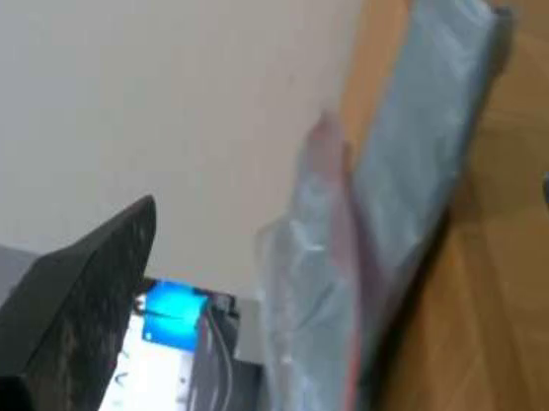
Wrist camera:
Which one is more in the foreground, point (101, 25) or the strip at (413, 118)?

the strip at (413, 118)

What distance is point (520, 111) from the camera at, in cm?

approx. 23.3 cm

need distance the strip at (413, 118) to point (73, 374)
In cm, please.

approx. 12.6 cm

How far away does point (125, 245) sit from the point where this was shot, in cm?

approx. 11.1 cm

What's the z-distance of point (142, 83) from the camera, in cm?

approx. 50.7 cm

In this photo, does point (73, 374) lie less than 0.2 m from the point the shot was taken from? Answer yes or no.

yes

